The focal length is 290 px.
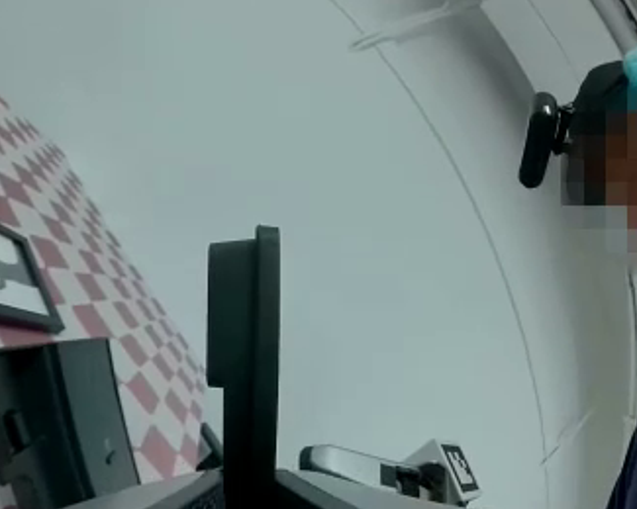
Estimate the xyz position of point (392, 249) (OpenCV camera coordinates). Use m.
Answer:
(0.290, -0.023, 1.193)

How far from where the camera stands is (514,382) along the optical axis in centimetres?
137.6

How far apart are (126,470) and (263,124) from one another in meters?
1.15

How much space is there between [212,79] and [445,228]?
1.10 metres

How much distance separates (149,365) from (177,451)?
19.1cm

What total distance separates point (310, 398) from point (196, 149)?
3.281ft

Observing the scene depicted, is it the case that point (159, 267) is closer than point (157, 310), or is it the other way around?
point (157, 310)

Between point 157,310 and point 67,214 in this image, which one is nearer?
point 67,214

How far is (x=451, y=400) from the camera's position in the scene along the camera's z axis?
1.23 meters

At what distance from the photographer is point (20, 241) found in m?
0.26

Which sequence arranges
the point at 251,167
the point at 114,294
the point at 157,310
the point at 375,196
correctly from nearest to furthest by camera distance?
1. the point at 114,294
2. the point at 157,310
3. the point at 251,167
4. the point at 375,196

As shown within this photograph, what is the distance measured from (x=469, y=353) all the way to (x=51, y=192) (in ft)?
5.27

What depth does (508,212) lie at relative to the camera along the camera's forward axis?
4.755ft

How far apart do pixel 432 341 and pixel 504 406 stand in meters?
0.65

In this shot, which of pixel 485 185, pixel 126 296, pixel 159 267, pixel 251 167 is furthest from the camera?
pixel 485 185

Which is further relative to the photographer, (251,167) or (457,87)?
(457,87)

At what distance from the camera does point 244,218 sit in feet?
3.34

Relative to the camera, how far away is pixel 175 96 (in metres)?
0.99

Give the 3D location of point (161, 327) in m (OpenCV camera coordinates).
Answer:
(-0.430, 0.194, 0.719)

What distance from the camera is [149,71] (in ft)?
3.20

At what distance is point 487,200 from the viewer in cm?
140.2

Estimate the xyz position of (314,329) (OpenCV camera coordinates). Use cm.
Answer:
(-0.9, 27.0, 105.1)

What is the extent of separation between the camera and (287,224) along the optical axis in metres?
1.06
